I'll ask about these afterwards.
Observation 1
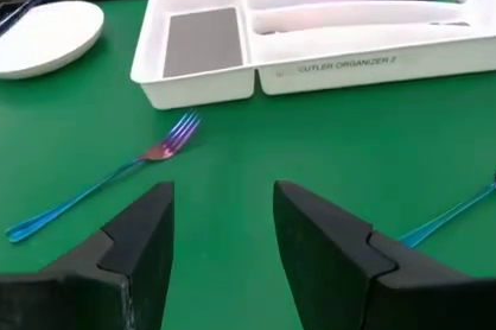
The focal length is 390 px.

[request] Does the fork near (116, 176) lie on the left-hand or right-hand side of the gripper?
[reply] Left
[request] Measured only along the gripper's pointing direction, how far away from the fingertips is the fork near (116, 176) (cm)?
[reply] 23.3 centimetres
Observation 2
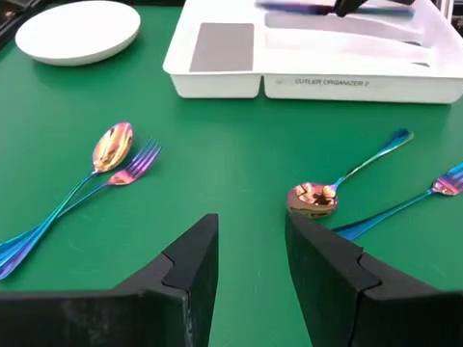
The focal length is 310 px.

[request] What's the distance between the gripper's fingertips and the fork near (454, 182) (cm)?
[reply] 32.7 centimetres
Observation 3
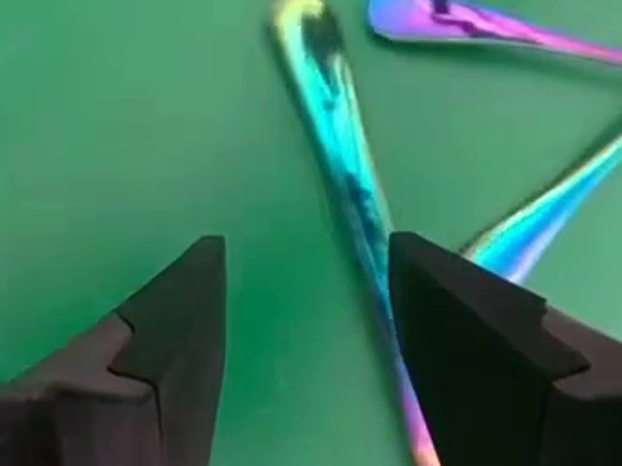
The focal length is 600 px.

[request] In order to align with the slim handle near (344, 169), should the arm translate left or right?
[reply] Right
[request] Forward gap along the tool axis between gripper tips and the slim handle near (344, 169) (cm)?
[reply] 4.9 centimetres
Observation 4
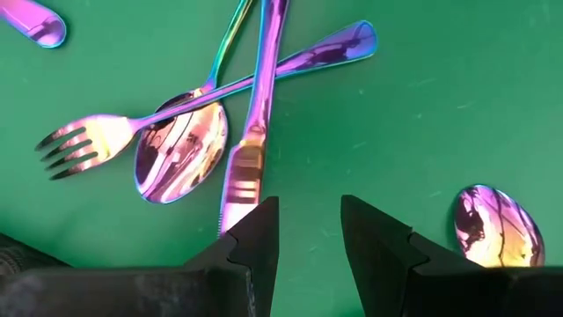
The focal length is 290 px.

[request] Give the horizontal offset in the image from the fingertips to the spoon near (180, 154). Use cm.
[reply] Left by 6.9 centimetres
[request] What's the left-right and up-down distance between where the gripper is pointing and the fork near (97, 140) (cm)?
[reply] Left by 11.4 centimetres; up by 1.3 centimetres
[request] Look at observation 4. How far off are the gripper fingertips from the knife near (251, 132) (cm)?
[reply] 7.2 centimetres
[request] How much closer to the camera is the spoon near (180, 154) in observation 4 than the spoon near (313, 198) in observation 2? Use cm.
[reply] 13.9 centimetres
